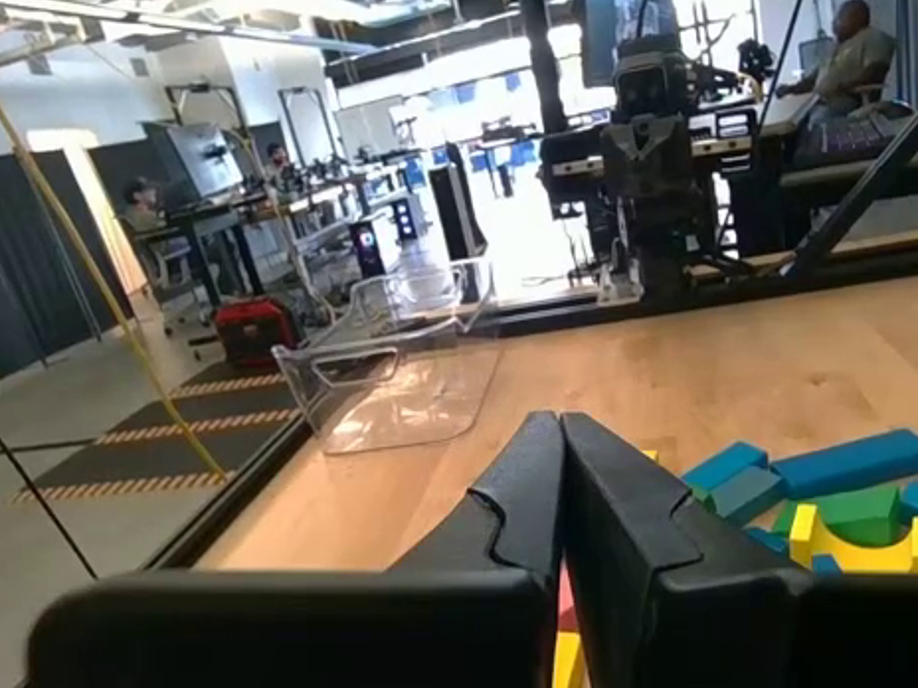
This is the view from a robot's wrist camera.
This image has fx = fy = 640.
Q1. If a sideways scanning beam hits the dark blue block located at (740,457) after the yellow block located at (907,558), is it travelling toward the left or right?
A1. Left.

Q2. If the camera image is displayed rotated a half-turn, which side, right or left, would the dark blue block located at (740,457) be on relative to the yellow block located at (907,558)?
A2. Right.

